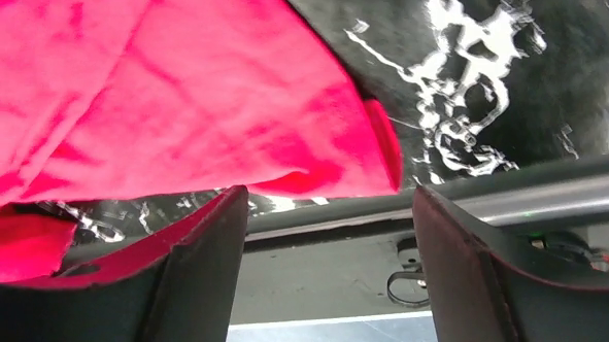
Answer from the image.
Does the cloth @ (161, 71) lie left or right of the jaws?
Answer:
That's left.
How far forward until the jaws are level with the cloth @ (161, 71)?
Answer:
The cloth @ (161, 71) is 4.0 inches ahead.
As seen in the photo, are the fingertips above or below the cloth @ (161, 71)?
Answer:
The fingertips appear below the cloth @ (161, 71) in the photo.
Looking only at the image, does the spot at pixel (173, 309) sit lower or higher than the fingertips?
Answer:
The spot at pixel (173, 309) is lower in the image.
